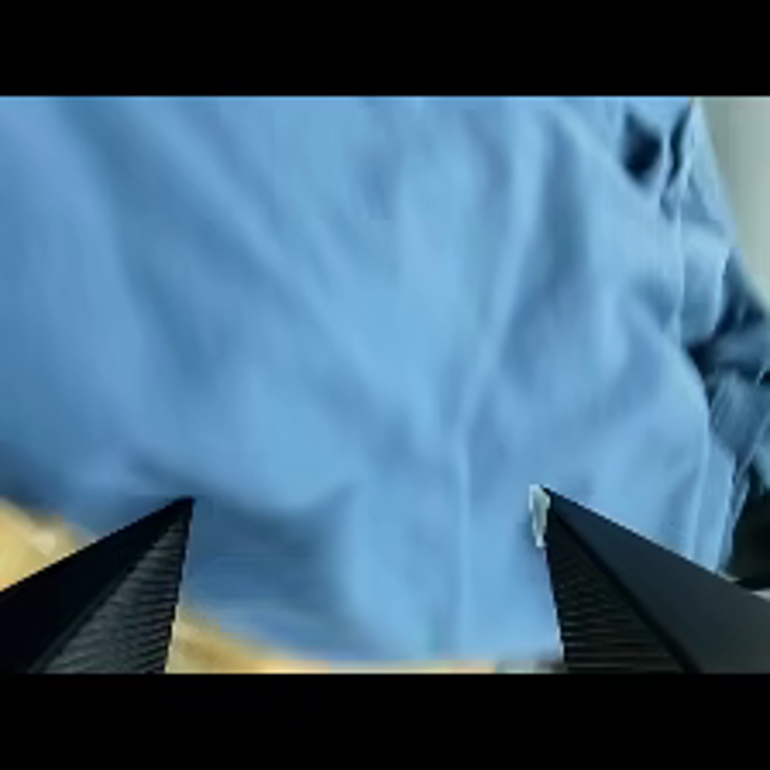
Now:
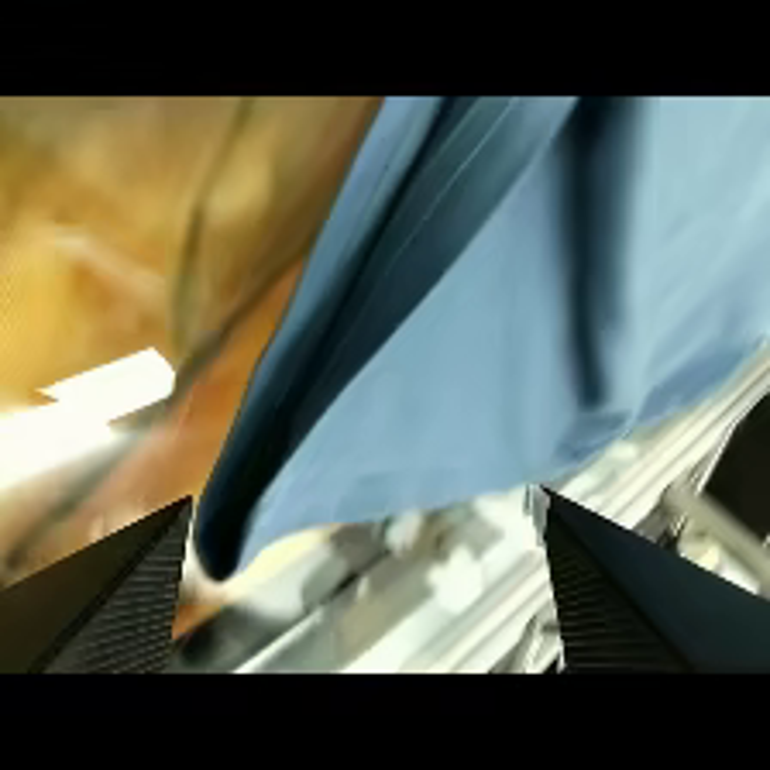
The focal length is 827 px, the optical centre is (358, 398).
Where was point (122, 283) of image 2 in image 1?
out of view
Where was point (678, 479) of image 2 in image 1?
out of view
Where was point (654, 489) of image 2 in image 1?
out of view
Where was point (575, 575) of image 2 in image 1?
on the gripper
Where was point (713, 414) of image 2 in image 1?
out of view
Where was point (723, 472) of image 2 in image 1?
out of view
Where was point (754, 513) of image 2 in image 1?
out of view
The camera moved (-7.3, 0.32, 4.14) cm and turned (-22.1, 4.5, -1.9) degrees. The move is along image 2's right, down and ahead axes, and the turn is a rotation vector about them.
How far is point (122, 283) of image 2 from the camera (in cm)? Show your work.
In image 1: out of view, so can't triangulate
Depth: about 16.5 cm
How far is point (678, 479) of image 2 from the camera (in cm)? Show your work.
In image 1: out of view, so can't triangulate
Depth: about 67.3 cm
